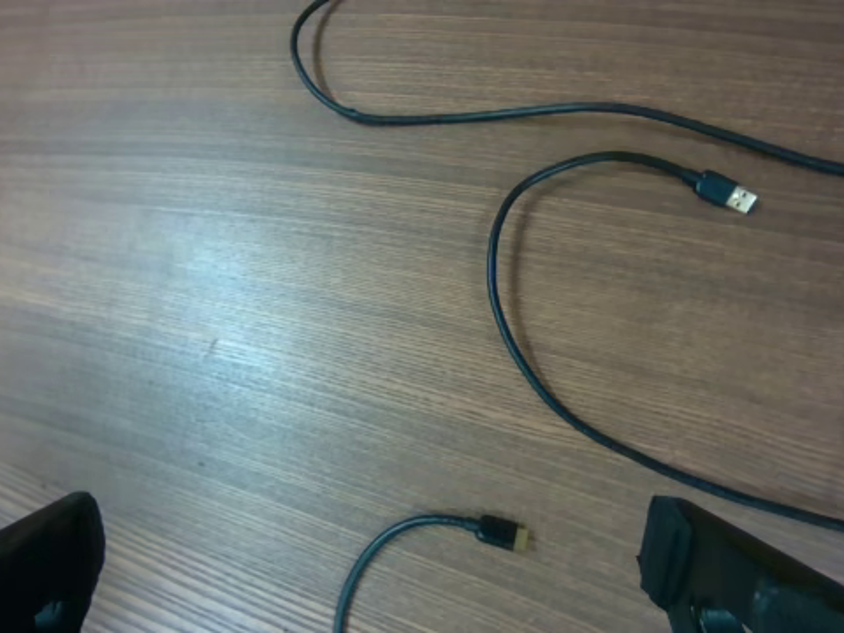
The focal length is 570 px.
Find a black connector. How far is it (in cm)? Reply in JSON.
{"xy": [716, 187], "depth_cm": 33.1}
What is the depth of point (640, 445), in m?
0.314
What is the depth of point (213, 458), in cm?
38.4
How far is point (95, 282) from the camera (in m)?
0.453
